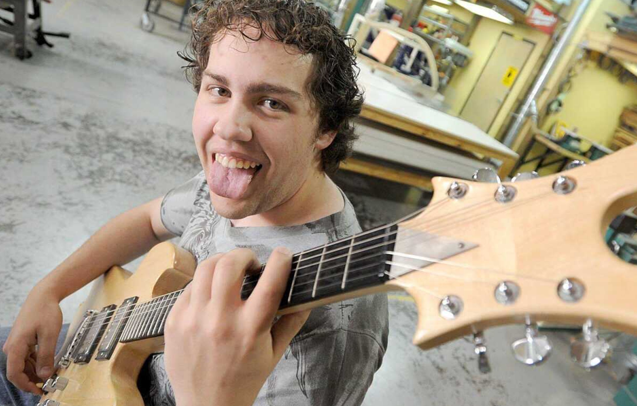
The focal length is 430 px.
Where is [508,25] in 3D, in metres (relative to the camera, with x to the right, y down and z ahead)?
(2.88, -2.68, 6.49)

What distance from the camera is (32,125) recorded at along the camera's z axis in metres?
3.24

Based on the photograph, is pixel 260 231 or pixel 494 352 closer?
pixel 260 231

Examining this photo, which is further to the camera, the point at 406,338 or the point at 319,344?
the point at 406,338

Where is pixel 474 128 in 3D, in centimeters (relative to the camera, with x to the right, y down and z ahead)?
(162, -77, 441)

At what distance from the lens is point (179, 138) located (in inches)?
159

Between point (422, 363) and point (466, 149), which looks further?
point (466, 149)

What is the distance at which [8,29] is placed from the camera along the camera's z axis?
4.27 m

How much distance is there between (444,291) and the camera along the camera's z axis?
599 millimetres

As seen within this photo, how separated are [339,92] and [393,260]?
61 cm

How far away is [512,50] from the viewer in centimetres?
628

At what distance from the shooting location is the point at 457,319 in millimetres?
567

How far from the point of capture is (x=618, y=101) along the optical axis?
6228mm

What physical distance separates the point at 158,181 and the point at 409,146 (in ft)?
6.33

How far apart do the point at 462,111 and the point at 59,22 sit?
583cm

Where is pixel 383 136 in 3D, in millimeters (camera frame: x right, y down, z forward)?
(504, -508, 3325)

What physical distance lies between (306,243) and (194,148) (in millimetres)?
3191

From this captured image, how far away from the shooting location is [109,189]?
9.70 feet

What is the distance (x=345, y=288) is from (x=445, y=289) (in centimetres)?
16

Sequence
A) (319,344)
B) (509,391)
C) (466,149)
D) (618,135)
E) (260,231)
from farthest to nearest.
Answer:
(618,135)
(466,149)
(509,391)
(260,231)
(319,344)

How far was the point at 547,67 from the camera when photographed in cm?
525

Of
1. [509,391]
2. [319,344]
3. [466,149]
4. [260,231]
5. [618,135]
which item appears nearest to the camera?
[319,344]

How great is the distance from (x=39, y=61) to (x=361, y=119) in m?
3.18
